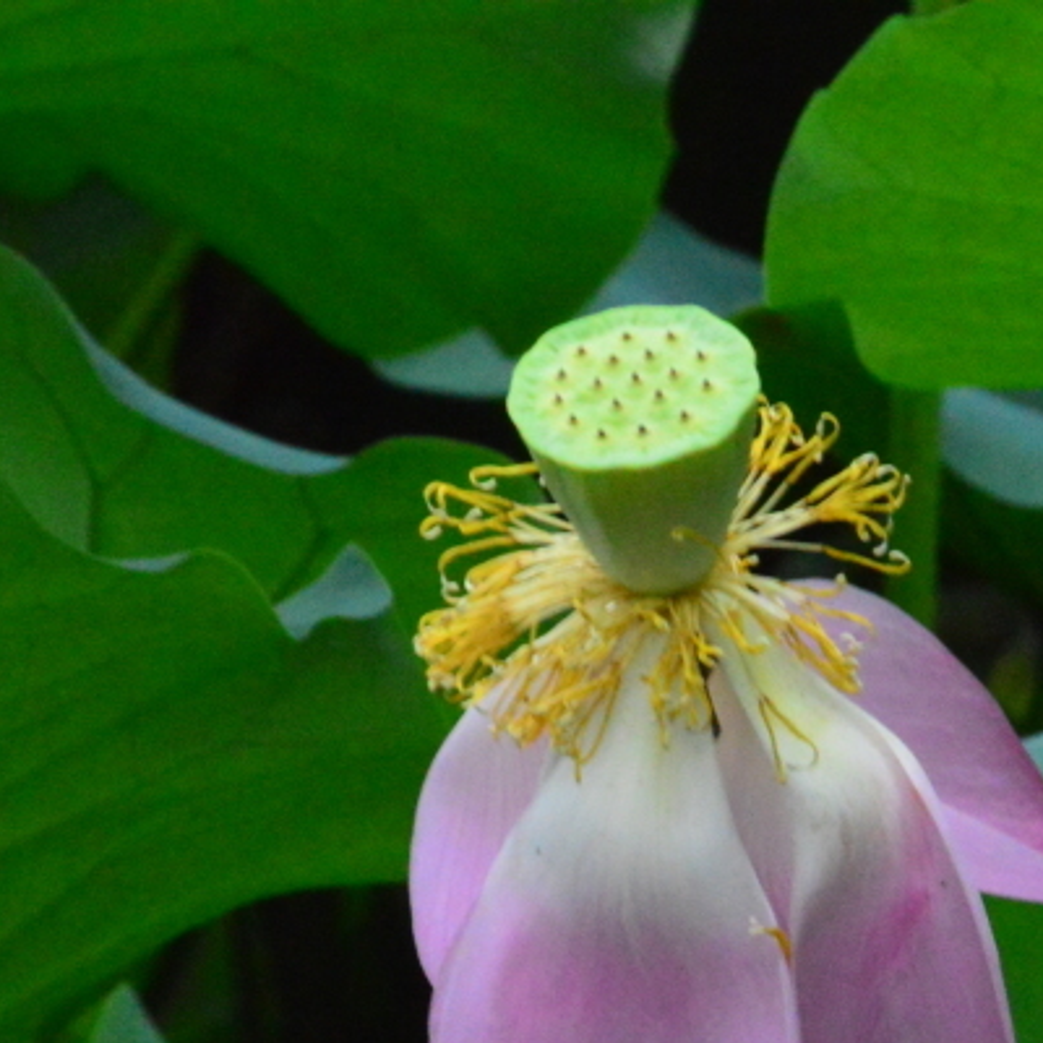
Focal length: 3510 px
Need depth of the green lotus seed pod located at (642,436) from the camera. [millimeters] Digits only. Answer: 439
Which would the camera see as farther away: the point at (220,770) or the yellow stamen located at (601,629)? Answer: point at (220,770)
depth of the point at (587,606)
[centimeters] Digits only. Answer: 46.1
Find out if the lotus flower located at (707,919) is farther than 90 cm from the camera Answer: No.
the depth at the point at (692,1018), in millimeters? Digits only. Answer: 430
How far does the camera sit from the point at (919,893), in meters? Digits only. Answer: 0.451
